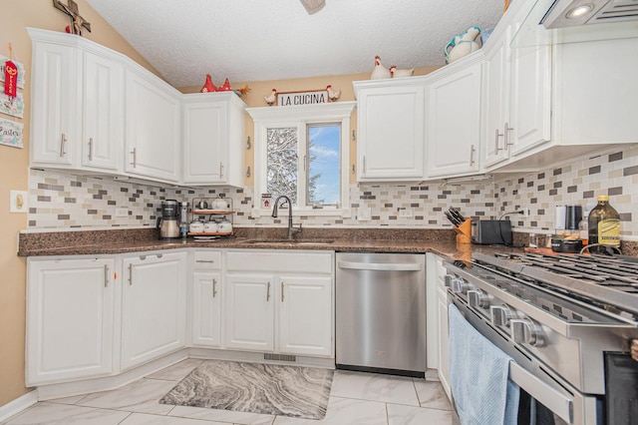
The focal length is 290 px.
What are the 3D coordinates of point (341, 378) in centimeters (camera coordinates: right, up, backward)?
(16, -115, -205)

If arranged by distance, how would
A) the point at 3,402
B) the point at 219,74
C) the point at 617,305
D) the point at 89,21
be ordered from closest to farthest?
the point at 617,305
the point at 3,402
the point at 89,21
the point at 219,74

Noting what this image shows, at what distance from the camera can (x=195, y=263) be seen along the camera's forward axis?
235 cm

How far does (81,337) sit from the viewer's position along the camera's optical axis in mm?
1841

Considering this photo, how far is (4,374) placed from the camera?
1.68 m

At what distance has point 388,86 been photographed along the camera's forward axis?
2422 mm

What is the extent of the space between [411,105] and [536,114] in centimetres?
111

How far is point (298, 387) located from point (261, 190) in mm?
1790

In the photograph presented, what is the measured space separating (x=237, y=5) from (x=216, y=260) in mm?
1928

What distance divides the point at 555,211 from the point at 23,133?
125 inches

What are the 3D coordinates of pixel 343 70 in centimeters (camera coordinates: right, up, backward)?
(23, 135, -280)

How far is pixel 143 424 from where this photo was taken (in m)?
1.59

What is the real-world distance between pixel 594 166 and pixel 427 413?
5.19 feet

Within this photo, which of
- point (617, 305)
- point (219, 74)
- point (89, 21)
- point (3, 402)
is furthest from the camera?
point (219, 74)

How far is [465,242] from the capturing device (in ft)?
7.54

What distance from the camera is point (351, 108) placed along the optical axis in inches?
110

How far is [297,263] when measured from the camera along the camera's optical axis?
2205 mm

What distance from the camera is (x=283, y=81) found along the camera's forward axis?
296 cm

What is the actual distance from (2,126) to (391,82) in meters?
2.58

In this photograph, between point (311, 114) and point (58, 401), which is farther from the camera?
point (311, 114)

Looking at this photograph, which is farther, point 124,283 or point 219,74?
point 219,74

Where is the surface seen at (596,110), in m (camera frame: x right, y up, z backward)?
(1.18, 0.43, -1.25)

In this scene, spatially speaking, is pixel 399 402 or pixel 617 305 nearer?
pixel 617 305
